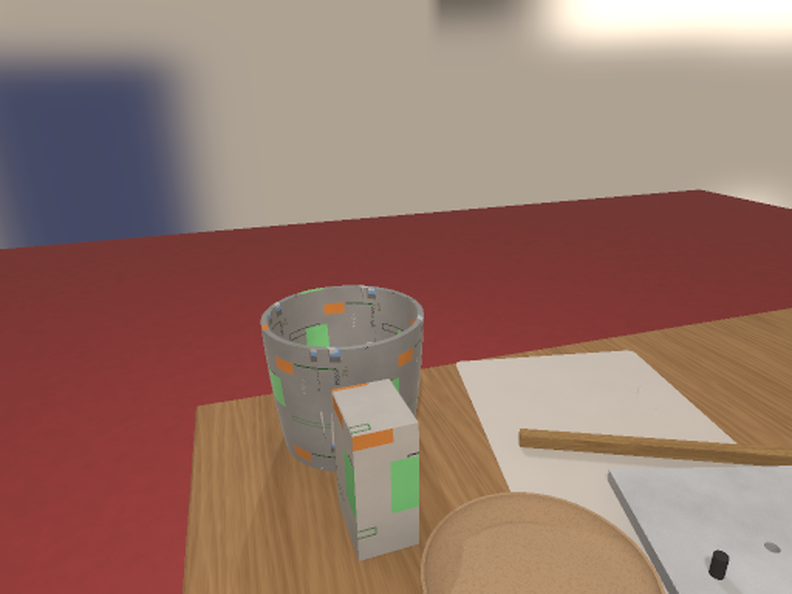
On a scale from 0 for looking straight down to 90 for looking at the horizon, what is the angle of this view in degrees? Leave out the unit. 69
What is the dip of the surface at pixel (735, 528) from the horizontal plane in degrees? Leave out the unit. 0
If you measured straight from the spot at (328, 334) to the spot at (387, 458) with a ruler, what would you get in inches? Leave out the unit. 8.3
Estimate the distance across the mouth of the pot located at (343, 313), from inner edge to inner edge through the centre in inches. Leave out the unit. 5.0
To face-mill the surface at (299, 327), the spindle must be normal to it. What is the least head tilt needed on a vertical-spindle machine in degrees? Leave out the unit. 87
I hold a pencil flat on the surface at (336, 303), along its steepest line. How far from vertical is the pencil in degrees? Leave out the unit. 2
